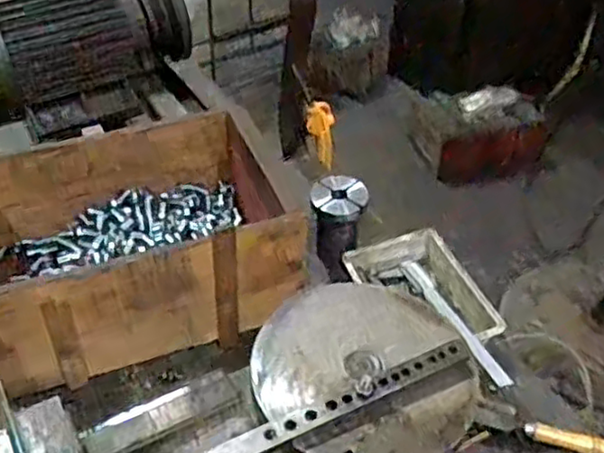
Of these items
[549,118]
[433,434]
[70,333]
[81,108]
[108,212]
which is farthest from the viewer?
[549,118]

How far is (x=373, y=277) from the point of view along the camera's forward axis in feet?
2.743

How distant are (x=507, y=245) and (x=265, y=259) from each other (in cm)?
163.6

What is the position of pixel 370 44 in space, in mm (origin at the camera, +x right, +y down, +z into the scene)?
(244, -647, 2449)

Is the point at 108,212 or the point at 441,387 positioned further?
the point at 108,212

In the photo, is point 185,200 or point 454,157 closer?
point 185,200

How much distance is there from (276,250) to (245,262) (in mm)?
38

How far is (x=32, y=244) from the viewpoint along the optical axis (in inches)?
32.88

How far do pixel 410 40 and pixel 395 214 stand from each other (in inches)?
25.56

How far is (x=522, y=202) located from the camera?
216.1cm

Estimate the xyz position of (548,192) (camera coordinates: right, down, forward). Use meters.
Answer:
(0.740, -0.102, 2.085)

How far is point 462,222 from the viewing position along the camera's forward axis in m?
2.312

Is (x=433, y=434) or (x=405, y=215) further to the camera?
(x=405, y=215)

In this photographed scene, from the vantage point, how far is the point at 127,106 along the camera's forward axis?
101.3 cm

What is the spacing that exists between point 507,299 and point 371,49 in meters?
1.058

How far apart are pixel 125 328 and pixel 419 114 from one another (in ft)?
5.897

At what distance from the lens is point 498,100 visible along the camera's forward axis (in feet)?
7.127

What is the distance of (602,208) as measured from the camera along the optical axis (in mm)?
1958

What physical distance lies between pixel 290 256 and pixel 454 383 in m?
0.243

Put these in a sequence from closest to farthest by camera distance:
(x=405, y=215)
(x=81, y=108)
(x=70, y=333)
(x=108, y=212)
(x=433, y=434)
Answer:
(x=433, y=434), (x=70, y=333), (x=108, y=212), (x=81, y=108), (x=405, y=215)

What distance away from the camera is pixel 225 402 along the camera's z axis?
588 mm

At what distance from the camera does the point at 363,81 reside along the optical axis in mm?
2468

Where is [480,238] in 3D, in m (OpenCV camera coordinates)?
(0.588, 0.040, 2.279)
